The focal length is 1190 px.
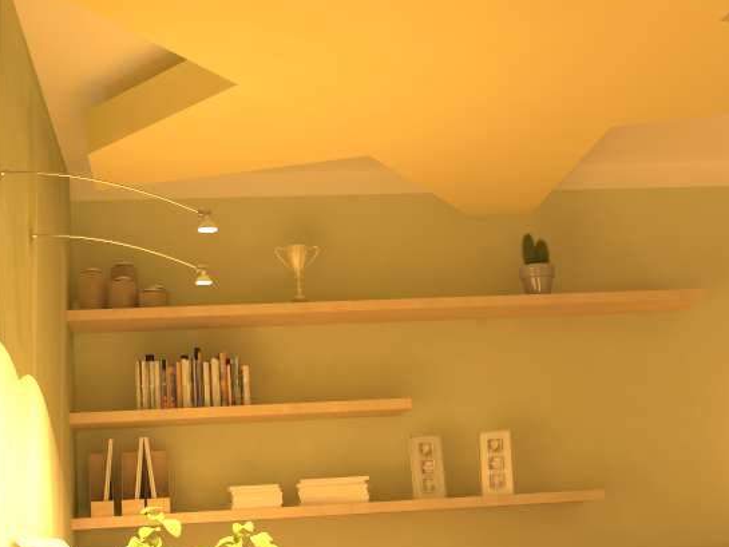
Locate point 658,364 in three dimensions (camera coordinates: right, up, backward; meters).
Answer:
(1.28, -0.40, -5.18)

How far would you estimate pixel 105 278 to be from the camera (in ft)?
15.4

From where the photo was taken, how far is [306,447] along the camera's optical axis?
192 inches

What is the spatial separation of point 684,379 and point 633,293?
0.55m

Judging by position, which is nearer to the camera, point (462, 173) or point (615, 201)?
point (462, 173)

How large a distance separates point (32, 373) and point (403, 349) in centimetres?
196

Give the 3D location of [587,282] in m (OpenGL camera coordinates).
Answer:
(0.97, -0.04, -5.21)

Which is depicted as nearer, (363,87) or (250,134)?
(363,87)

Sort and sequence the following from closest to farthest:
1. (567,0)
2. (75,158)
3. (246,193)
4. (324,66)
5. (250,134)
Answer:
(567,0), (324,66), (250,134), (75,158), (246,193)

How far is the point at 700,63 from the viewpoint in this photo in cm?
353

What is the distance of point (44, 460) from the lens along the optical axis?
142 inches

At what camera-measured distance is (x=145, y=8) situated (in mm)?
2924

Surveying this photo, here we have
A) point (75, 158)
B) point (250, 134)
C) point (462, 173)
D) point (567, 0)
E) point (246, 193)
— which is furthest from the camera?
point (246, 193)

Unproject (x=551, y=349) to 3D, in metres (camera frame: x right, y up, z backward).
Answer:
(0.80, -0.33, -5.12)

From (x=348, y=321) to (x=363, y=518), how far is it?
32.2 inches

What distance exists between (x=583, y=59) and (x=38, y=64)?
1711 mm

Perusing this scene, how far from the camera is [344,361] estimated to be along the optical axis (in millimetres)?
4973

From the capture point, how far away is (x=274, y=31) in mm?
3106

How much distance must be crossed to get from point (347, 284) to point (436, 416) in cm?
68

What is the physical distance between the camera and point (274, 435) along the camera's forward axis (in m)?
4.86

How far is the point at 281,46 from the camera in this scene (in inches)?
126

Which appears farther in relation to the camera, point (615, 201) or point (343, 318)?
point (615, 201)

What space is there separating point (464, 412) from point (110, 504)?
153 centimetres
